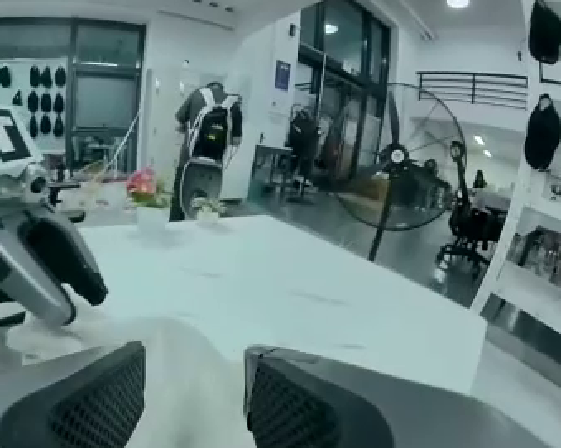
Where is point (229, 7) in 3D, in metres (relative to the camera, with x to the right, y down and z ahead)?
(-0.468, -2.904, 2.718)

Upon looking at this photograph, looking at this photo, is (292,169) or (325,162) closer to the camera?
(292,169)

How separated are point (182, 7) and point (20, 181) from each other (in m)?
3.680

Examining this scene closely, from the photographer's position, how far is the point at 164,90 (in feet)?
7.708

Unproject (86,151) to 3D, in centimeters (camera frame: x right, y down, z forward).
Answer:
(-242.0, -98.6, 249.4)

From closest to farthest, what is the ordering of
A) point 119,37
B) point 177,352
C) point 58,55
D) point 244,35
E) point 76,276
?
point 76,276
point 177,352
point 58,55
point 119,37
point 244,35

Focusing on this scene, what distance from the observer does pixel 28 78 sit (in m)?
1.748

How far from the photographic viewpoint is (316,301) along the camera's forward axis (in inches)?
16.70

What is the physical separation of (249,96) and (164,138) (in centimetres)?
149.4

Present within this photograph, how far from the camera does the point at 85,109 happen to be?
7.706ft

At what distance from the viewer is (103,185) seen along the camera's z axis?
7.642 ft

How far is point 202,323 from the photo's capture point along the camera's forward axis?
30.4 cm

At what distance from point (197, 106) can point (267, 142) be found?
7.292 ft

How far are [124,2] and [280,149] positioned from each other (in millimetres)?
2916

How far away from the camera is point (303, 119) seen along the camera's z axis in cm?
414.3

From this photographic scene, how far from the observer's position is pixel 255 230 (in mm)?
711

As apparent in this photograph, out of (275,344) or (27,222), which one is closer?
(27,222)

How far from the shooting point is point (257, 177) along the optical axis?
370.5 centimetres

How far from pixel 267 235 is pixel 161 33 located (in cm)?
330.4

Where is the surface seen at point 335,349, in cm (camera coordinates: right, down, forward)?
(7.8, 16.1, 32.0)

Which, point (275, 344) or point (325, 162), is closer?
point (275, 344)

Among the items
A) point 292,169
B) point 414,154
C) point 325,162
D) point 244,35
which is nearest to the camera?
point 414,154

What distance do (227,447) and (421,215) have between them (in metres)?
1.476
